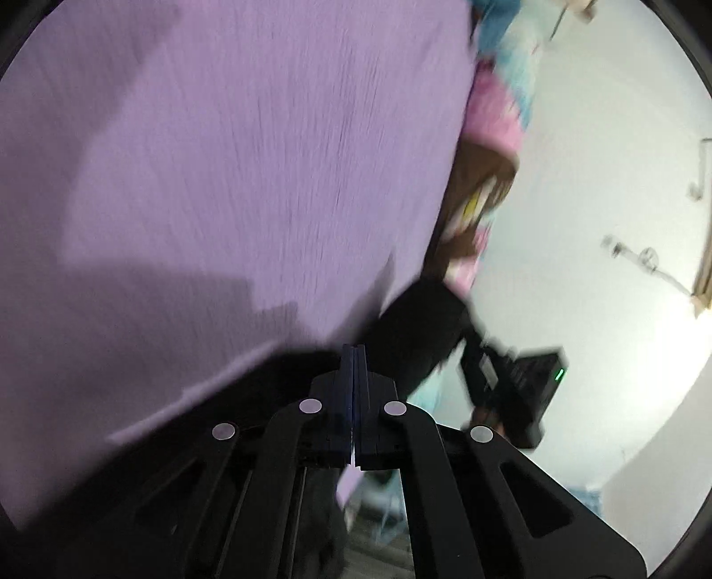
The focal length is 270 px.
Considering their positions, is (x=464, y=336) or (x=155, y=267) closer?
(x=155, y=267)

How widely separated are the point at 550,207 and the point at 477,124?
637 millimetres

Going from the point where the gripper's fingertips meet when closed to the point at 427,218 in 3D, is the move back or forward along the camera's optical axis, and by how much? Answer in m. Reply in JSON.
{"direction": "forward", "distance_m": 0.436}

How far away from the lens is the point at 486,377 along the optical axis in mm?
289

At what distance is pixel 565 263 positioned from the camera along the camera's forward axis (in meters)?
1.003

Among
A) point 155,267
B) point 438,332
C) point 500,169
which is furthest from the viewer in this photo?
point 500,169

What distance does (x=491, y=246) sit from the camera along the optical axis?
1.144 meters

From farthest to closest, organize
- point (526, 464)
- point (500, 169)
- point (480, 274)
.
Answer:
point (480, 274)
point (500, 169)
point (526, 464)

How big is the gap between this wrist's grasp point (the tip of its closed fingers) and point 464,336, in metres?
0.196

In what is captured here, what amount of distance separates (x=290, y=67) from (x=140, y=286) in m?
0.101

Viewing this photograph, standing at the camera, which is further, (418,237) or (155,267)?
(418,237)

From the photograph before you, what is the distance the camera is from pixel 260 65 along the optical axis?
0.233ft

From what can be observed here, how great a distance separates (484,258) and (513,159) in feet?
2.029

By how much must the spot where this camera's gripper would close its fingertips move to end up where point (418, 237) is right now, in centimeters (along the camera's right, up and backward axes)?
(13.3, 14.2, -39.7)

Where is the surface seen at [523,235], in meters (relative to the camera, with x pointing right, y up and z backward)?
(0.791, 0.255, -1.058)

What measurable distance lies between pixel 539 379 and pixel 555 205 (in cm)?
109.5

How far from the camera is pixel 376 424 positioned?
0.073 meters

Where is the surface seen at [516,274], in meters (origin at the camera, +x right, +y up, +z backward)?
(0.789, 0.083, -1.140)

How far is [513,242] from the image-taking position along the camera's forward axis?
1.091m

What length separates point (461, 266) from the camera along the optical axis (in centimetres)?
85.5

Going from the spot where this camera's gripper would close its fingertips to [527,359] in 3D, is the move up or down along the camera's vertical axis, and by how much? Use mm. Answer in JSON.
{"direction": "down", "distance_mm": 52}

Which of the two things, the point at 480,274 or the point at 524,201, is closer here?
the point at 524,201

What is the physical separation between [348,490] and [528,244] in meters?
1.362

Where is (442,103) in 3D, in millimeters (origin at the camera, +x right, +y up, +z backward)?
(149, 306, -353)

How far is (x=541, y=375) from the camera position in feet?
0.816

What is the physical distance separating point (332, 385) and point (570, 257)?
1380 mm

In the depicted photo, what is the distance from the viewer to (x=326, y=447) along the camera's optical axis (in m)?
0.065
